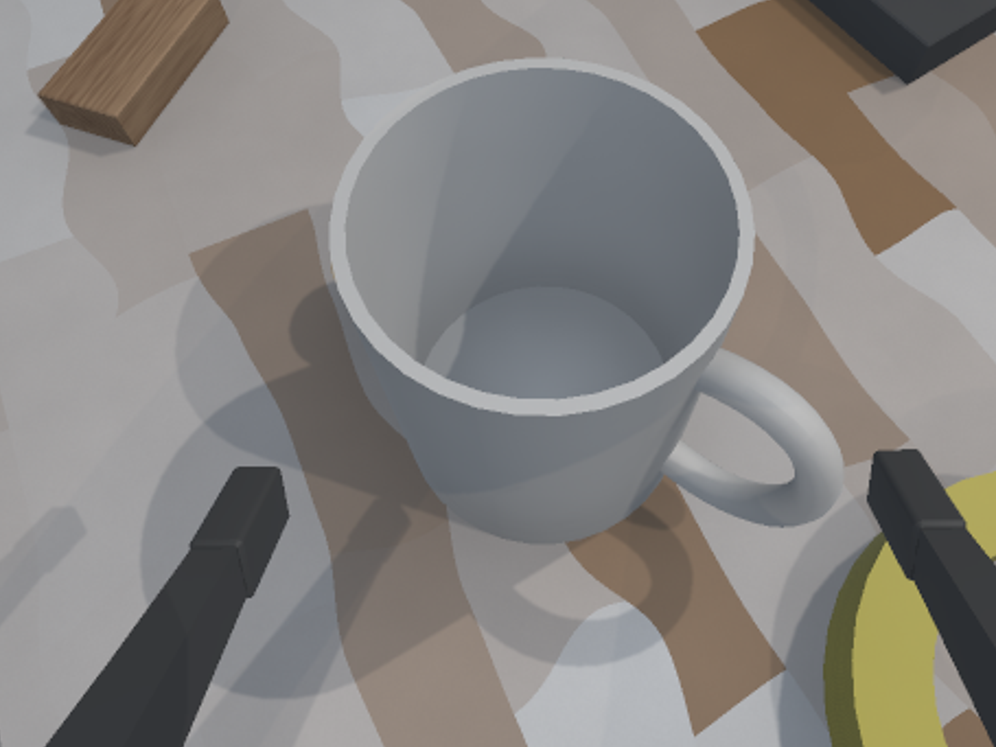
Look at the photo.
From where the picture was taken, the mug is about 26.8 cm away.
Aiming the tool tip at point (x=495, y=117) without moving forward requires 1.8 cm left and 2.4 cm up.
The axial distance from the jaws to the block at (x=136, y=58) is 21.4 cm.
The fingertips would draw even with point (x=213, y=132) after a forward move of 20.9 cm.
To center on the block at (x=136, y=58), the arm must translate left.
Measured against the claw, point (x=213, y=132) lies left.
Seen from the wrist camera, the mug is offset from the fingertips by 0.3 cm left.
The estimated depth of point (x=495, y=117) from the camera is 19.4 cm.
